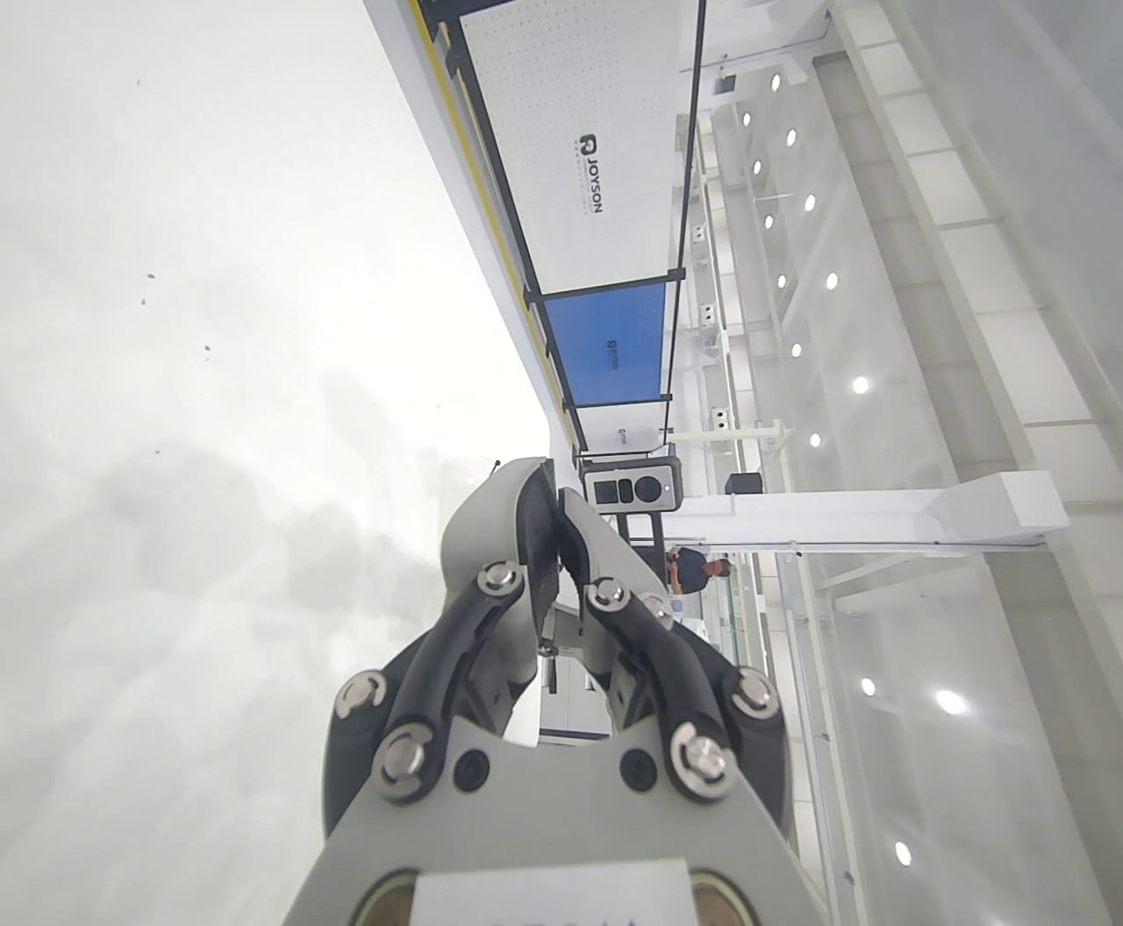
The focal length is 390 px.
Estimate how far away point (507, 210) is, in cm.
215.5
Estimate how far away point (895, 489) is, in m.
3.327
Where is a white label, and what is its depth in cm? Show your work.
Position in the image: (621, 892)
Endpoints: (415, 892), (690, 892)
Size in the image = 690 - 415 = 275 px
Actual size ~ 3.2 cm
Distance from the camera = focal length * actual size / size in the image = 390 * 3.2 / 275 = 4.5 cm
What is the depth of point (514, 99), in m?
1.761
